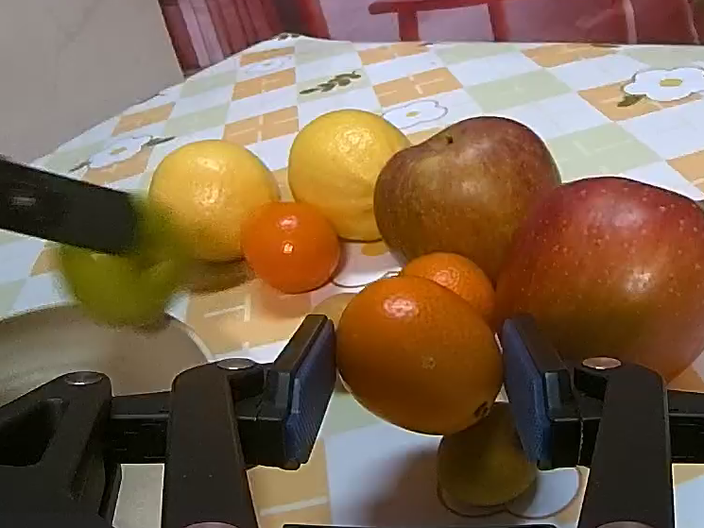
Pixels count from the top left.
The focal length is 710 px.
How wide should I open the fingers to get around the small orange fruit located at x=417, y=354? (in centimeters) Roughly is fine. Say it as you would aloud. four centimetres
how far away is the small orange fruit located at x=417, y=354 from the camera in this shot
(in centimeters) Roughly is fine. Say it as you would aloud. fourteen centimetres
